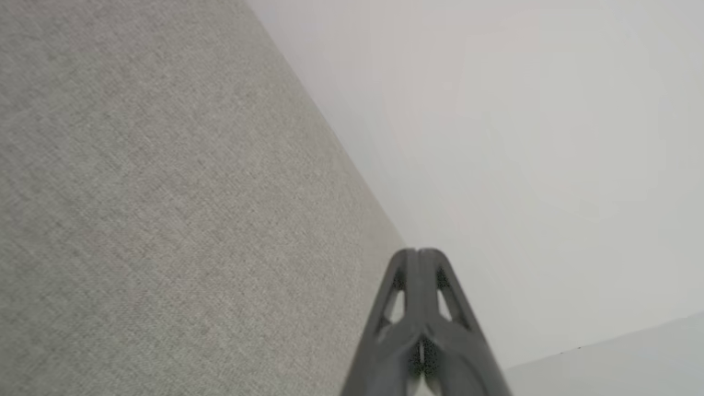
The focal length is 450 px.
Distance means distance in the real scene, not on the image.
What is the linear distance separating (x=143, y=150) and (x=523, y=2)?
453mm

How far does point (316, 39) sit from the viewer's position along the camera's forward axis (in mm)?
585

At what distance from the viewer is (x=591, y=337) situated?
73.6 centimetres

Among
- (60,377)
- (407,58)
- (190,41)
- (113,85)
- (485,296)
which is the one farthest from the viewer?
(485,296)

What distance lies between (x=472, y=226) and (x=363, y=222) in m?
0.329

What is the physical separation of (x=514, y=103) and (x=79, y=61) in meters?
0.484

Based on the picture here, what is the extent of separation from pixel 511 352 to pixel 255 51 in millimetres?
689

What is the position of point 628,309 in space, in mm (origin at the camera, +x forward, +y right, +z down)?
(686, 453, 185)

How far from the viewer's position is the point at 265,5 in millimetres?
576

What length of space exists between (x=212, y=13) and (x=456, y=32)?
1.033ft

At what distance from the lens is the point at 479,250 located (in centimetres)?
69.8

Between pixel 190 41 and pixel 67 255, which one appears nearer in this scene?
pixel 67 255

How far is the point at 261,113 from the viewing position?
0.332 metres

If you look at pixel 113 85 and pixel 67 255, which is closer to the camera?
pixel 67 255

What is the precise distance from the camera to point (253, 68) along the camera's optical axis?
1.145 ft

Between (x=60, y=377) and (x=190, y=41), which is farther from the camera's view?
(x=190, y=41)

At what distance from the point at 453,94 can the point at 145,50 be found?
0.407 meters

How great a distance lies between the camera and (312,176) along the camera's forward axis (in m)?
0.352

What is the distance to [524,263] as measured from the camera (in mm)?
689

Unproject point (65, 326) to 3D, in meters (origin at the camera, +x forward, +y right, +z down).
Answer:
(0.173, -0.099, 0.045)

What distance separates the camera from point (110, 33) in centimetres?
24.5

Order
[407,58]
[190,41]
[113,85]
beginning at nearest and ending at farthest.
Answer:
1. [113,85]
2. [190,41]
3. [407,58]

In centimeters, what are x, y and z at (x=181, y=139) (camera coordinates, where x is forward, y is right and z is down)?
(25.4, -8.8, -3.1)
